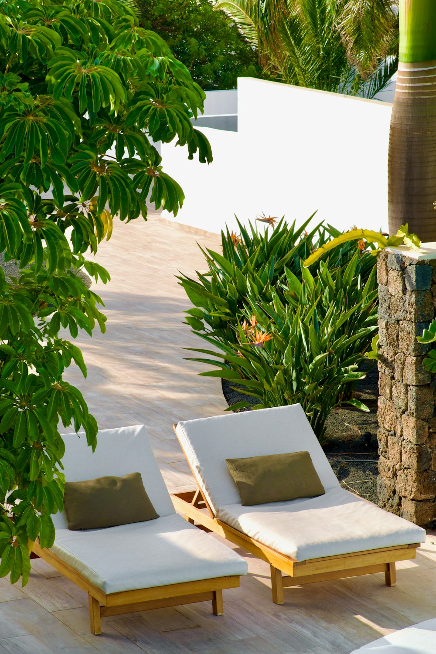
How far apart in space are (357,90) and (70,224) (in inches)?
968

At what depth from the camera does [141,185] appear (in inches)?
245

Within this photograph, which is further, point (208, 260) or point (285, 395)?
point (208, 260)

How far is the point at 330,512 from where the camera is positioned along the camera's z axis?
950cm

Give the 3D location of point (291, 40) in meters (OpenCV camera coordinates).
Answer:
(1.20, -4.71, 29.41)

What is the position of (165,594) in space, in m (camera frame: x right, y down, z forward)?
(-0.24, 1.20, 8.07)

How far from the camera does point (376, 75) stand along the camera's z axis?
3120 cm

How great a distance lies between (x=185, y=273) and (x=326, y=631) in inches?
605

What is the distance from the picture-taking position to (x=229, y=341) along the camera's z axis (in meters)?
15.3

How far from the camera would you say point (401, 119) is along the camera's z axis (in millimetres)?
11594

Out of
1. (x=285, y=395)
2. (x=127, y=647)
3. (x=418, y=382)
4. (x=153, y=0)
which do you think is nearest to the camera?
(x=127, y=647)

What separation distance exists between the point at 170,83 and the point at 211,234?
22.4 meters

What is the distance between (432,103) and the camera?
11484 millimetres

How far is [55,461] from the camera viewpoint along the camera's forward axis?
6426mm

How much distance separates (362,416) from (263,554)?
4.97 m

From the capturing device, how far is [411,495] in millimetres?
10500

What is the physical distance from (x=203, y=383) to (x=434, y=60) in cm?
557

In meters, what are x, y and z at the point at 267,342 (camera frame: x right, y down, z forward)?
(0.36, 0.11, 13.10)

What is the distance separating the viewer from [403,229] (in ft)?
34.4

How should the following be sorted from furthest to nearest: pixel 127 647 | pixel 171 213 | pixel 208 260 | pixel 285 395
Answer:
pixel 171 213 > pixel 208 260 > pixel 285 395 > pixel 127 647

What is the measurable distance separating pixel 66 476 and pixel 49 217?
349 centimetres

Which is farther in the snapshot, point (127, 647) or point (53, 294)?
point (127, 647)
